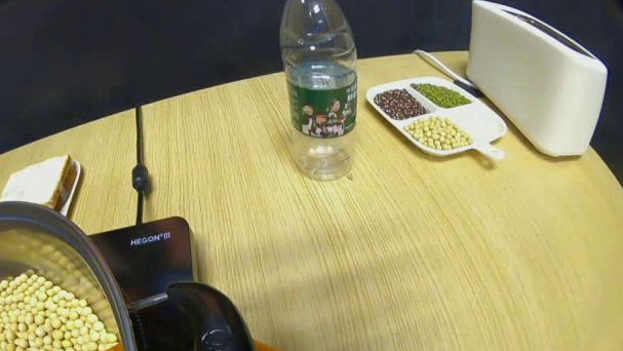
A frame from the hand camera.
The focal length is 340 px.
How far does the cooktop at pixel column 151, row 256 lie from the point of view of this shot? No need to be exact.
Roughly 21 cm from the viewpoint.
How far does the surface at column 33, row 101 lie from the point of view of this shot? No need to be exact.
Roughly 42 cm from the viewpoint.
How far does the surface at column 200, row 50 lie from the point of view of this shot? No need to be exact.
Roughly 51 cm from the viewpoint.
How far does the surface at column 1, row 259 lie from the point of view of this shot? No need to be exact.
Roughly 14 cm from the viewpoint.
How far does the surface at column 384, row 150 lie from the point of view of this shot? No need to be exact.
Roughly 37 cm from the viewpoint.
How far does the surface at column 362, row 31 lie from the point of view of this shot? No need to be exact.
Roughly 59 cm from the viewpoint.
